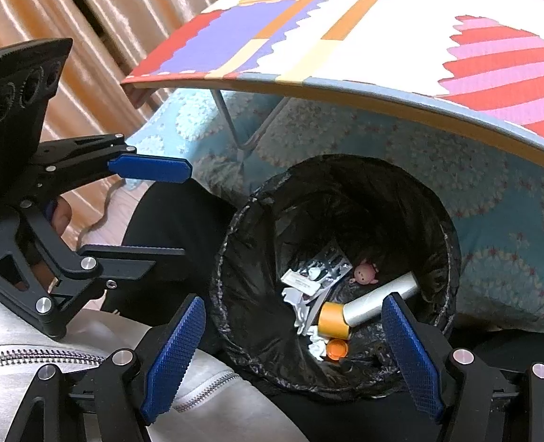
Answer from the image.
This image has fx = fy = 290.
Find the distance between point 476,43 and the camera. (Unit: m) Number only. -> 0.182
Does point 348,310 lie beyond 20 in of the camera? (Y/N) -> N
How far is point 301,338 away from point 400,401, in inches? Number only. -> 7.3
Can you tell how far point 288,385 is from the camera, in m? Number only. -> 0.227
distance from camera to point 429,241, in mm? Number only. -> 260
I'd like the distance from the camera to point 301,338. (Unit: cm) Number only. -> 37.6
